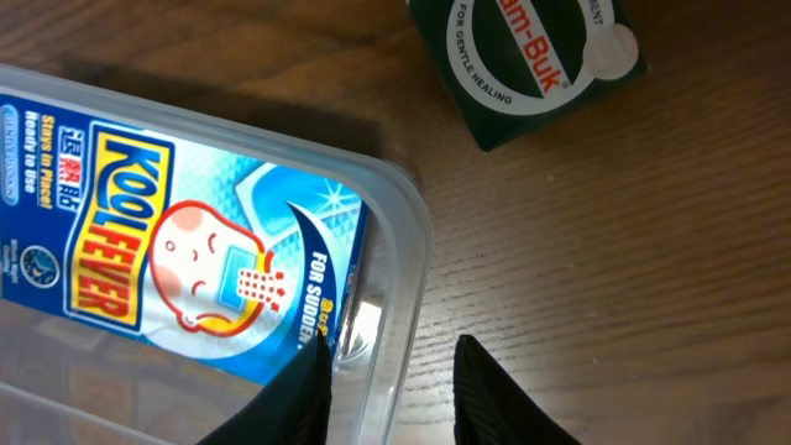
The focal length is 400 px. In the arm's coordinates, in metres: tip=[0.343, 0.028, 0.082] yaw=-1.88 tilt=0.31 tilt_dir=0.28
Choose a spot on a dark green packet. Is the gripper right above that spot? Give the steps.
Dark green packet: pixel (532, 55)
Spot straight below the gripper: (428, 260)
Error right in the picture ≈ 0.036 m
Error up in the picture ≈ 0.083 m
Picture right, in the arm's axes = (cos(yaw), sin(yaw)) = (cos(-1.88), sin(-1.88)) = (-0.304, -0.953)
Picture up, in the arm's axes = (-sin(yaw), cos(yaw)) = (0.953, -0.304)
Move = error right * picture right + error up * picture up = 0.036 * (-0.304, -0.953) + 0.083 * (0.953, -0.304) = (0.068, -0.060) m
Target = tip + move = (0.343, 0.028) + (0.068, -0.060) = (0.411, -0.032) m
Length of the move = sqrt(0.068^2 + (-0.060)^2) = 0.091 m
Lined up (within 0.02 m)? 0.091 >= 0.02, so no
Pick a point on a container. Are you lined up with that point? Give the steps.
Container: pixel (97, 388)
Spot straight below the gripper: (428, 260)
Error right in the picture ≈ -0.198 m
Error up in the picture ≈ -0.092 m
Picture right, in the arm's axes = (cos(yaw), sin(yaw)) = (cos(-1.88), sin(-1.88)) = (-0.304, -0.953)
Picture up, in the arm's axes = (-sin(yaw), cos(yaw)) = (0.953, -0.304)
Move = error right * picture right + error up * picture up = -0.198 * (-0.304, -0.953) + (-0.092) * (0.953, -0.304) = (-0.027, 0.217) m
Target = tip + move = (0.343, 0.028) + (-0.027, 0.217) = (0.316, 0.245) m
Length of the move = sqrt((-0.027)^2 + 0.217^2) = 0.219 m
Lined up (within 0.02 m)? 0.219 >= 0.02, so no
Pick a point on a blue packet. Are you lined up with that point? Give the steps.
Blue packet: pixel (182, 242)
Spot straight below the gripper: (428, 260)
Error right in the picture ≈ -0.103 m
Error up in the picture ≈ 0.011 m
Picture right, in the arm's axes = (cos(yaw), sin(yaw)) = (cos(-1.88), sin(-1.88)) = (-0.304, -0.953)
Picture up, in the arm's axes = (-sin(yaw), cos(yaw)) = (0.953, -0.304)
Move = error right * picture right + error up * picture up = -0.103 * (-0.304, -0.953) + 0.011 * (0.953, -0.304) = (0.042, 0.095) m
Target = tip + move = (0.343, 0.028) + (0.042, 0.095) = (0.385, 0.123) m
Length of the move = sqrt(0.042^2 + 0.095^2) = 0.104 m
Lined up (within 0.02 m)? 0.104 >= 0.02, so no
